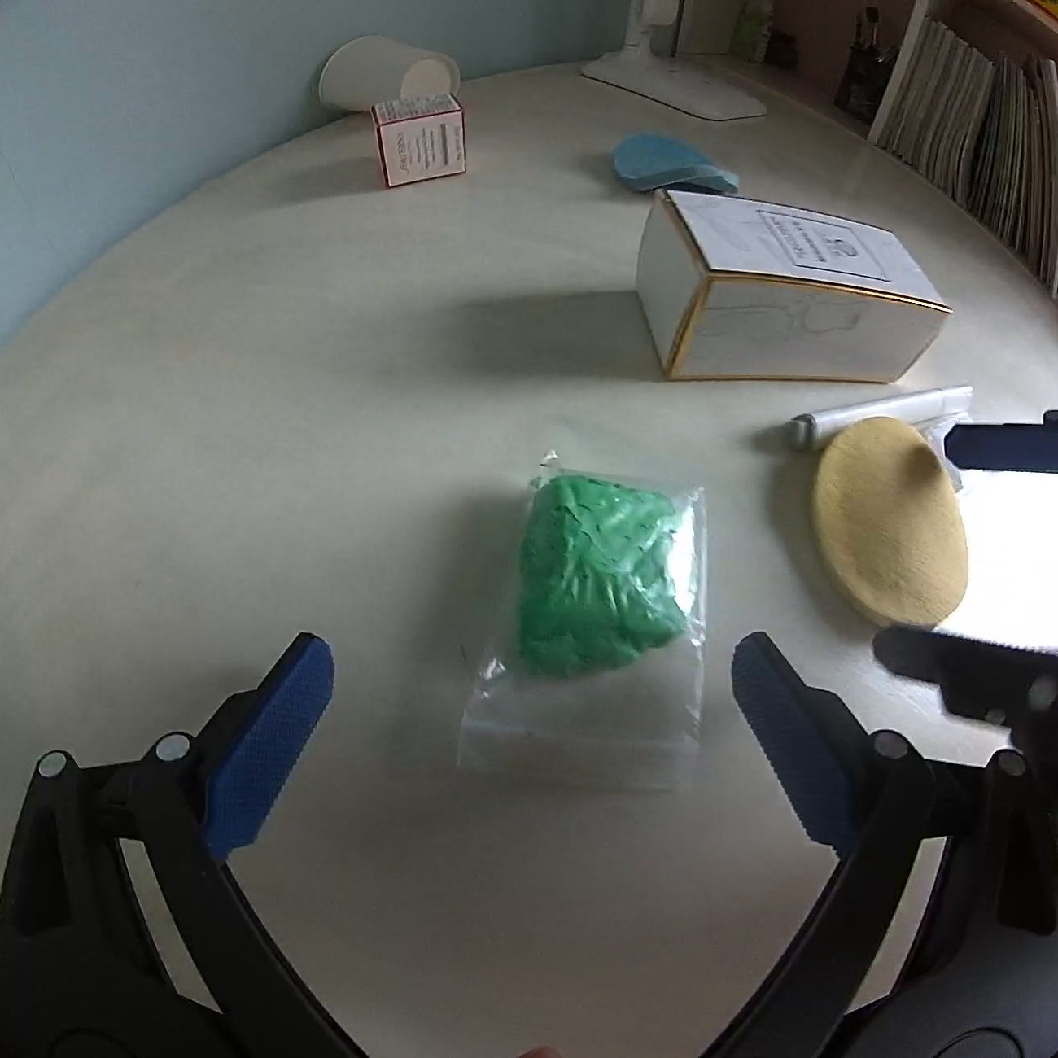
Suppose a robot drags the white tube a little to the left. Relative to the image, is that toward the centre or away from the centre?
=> toward the centre
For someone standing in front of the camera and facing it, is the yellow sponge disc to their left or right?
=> left
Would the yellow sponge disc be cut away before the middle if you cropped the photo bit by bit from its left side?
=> no
